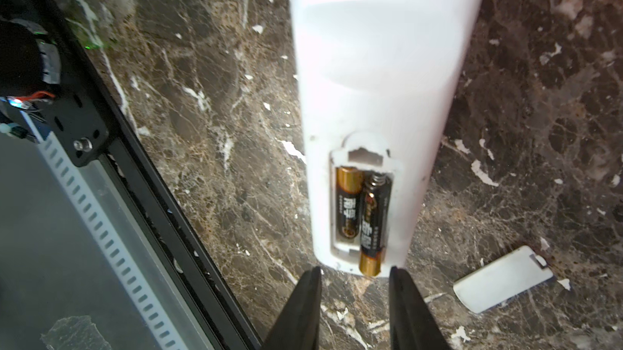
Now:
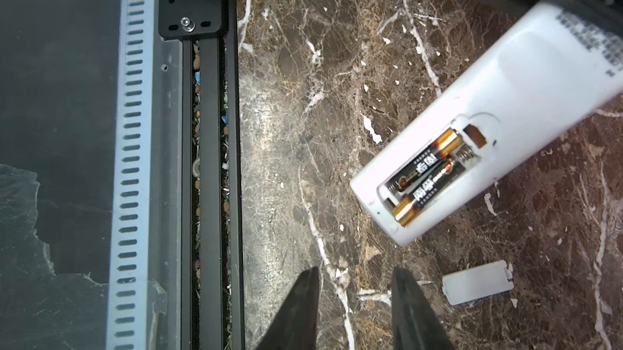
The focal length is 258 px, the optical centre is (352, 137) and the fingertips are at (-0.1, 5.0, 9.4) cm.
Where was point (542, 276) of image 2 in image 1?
[599, 238]
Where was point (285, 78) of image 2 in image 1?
[190, 143]
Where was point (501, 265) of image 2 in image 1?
[525, 253]
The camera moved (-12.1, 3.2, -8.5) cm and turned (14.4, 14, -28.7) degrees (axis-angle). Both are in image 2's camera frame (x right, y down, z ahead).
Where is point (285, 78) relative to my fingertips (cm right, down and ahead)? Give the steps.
In image 1: (190, 143)
Lens distortion: small
Corrected for the turn = (190, 143) rotated by (-14.4, -14, 28.7) degrees = (92, 100)
Disparity in x = 92 − 285 = -193 px
Pixels from centre = 92 − 352 = -260 px
Depth = (focal length × move right − pixels from centre × move ahead) / disparity = (258 × (-12.1) − (-260) × (-8.5)) / (-193) = (-3121.8 − 2210) / (-193) = -5331.8 / (-193) = 27.6 cm
Right of the camera ≈ -7.2 cm
Down from the camera ≈ -5.9 cm
From the fingertips = (right, down, depth) − fingertips = (-7.2, -5.9, 27.6) − (-0.1, 5.0, 9.4) = (-7.1, -10.9, 18.2) cm
Between the fingers? no
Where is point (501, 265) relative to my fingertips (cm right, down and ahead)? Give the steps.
In image 1: (525, 253)
Lens distortion: small
Corrected for the turn = (525, 253) rotated by (-14.4, -14, 28.7) degrees = (375, 387)
Disparity in x = 375 − 501 = -126 px
Pixels from centre = 375 − 352 = 23 px
Depth = (focal length × move right − pixels from centre × move ahead) / disparity = (258 × (-12.1) − 23 × (-8.5)) / (-126) = (-3121.8 − (-195.5)) / (-126) = -2926.3 / (-126) = 23.2 cm
Right of the camera ≈ 13.5 cm
Down from the camera ≈ 10.8 cm
From the fingertips = (right, down, depth) − fingertips = (13.5, 10.8, 23.2) − (-0.1, 5.0, 9.4) = (13.6, 5.8, 13.8) cm
Between the fingers? no
